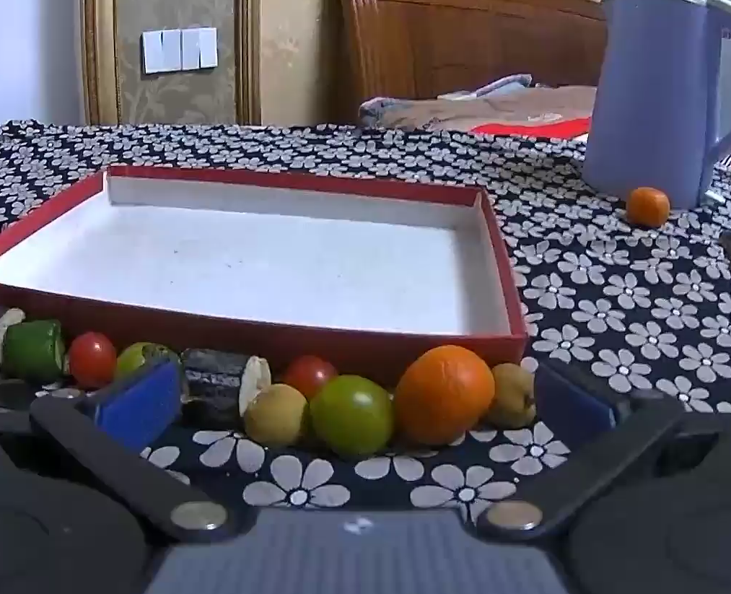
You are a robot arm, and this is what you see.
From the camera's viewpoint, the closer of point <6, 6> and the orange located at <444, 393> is the orange located at <444, 393>.
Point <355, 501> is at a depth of 18.8 cm.
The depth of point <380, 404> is 21.0 cm.
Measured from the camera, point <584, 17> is 189.5 cm away.
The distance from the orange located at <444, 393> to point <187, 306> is 17.1 cm.
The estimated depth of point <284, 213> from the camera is 41.8 cm.
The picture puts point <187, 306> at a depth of 30.6 cm.
